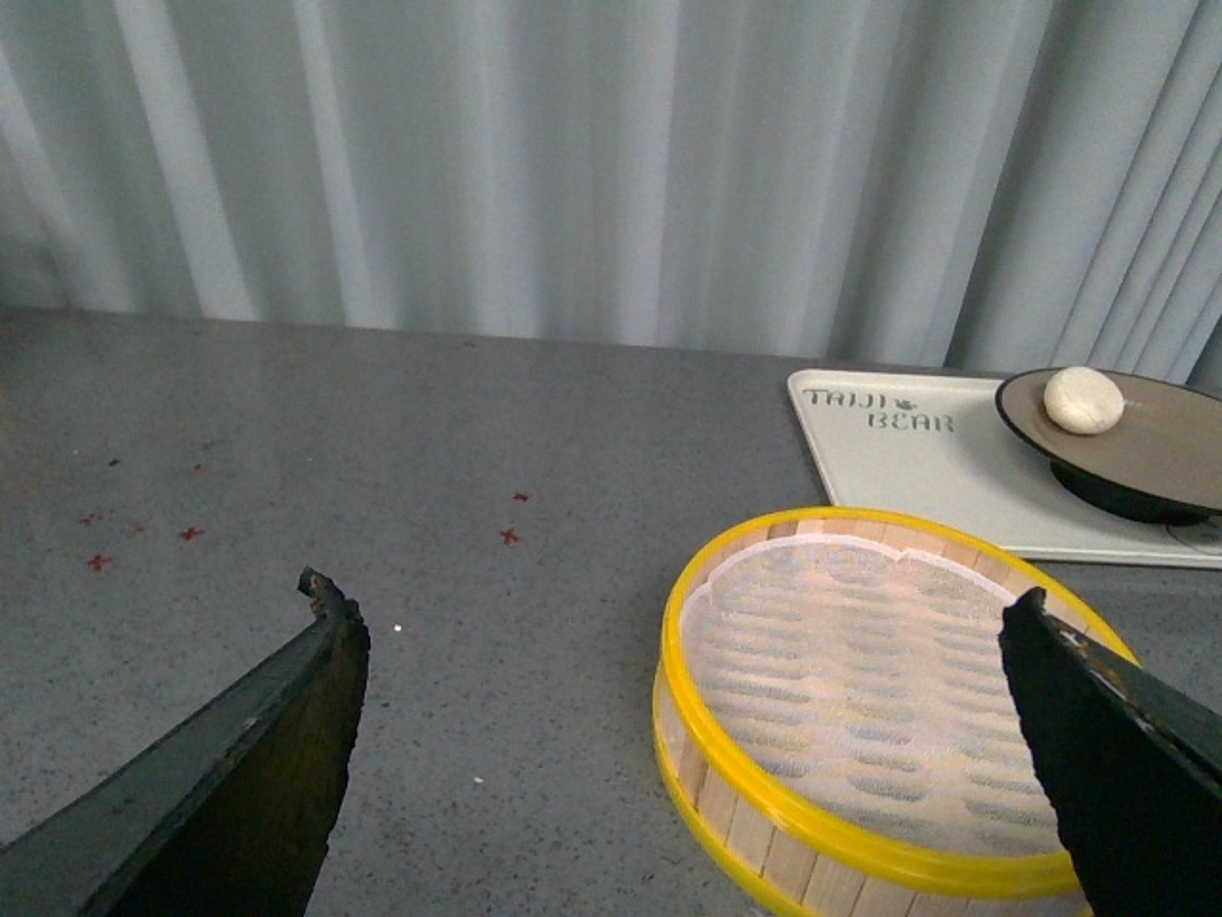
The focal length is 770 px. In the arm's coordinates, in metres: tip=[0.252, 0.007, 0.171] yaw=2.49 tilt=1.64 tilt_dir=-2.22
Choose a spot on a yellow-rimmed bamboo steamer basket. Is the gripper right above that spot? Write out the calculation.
Yellow-rimmed bamboo steamer basket: pixel (846, 765)
Going straight down, the gripper lands: below the picture
Offset right in the picture ≈ 0.102 m
Offset up in the picture ≈ 0.162 m
Picture right, in the arm's axes = (cos(yaw), sin(yaw)) = (cos(2.49), sin(2.49)) = (-0.795, 0.606)
Picture up, in the arm's axes = (-sin(yaw), cos(yaw)) = (-0.606, -0.795)
Move = offset right · picture right + offset up · picture up = 0.102 · (-0.795, 0.606) + 0.162 · (-0.606, -0.795) = (-0.179, -0.067) m
New position = tip + move = (0.252, 0.007) + (-0.179, -0.067) = (0.073, -0.060) m
Length of the move = √((-0.179)² + (-0.067)²) = 0.191 m
Lined up (within 0.02 m)? 0.191 ≥ 0.02, so no
